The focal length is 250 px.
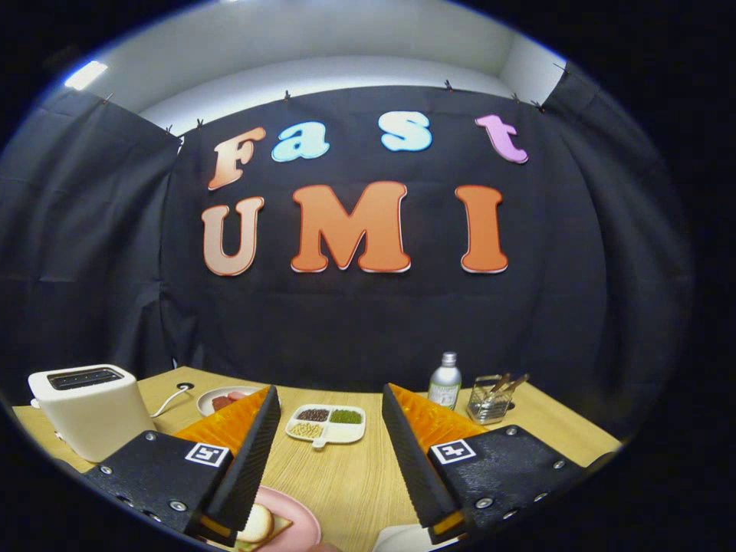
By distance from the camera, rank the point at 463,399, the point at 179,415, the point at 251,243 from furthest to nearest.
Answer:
the point at 251,243 → the point at 463,399 → the point at 179,415

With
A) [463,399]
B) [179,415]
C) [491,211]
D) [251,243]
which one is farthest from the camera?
[251,243]

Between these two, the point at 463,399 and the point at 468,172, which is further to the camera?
the point at 468,172

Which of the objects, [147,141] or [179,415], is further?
[147,141]

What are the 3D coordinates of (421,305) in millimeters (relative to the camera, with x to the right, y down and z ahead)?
(156, 96, 716)

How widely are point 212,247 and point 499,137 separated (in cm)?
122.0

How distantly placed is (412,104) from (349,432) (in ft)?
3.94

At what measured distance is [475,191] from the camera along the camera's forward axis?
2.338 ft

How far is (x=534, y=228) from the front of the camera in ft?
2.24

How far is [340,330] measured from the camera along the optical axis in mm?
745

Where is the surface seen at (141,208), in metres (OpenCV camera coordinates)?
(-1.010, -0.378, 0.756)

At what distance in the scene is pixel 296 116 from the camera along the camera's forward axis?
83.2 centimetres

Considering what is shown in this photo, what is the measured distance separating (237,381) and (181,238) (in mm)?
763

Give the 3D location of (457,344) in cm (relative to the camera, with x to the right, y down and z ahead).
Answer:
(27.3, 22.9, 69.4)

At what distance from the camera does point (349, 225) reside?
29.62 inches

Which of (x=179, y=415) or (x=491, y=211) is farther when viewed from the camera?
(x=491, y=211)

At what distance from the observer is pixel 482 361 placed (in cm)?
68.1

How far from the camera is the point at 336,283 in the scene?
753 millimetres

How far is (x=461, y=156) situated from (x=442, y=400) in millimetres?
812

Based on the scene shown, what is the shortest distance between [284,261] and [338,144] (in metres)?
0.52

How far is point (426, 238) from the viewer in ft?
2.38

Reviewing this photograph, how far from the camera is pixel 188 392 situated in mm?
468

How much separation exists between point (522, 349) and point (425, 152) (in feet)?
2.62
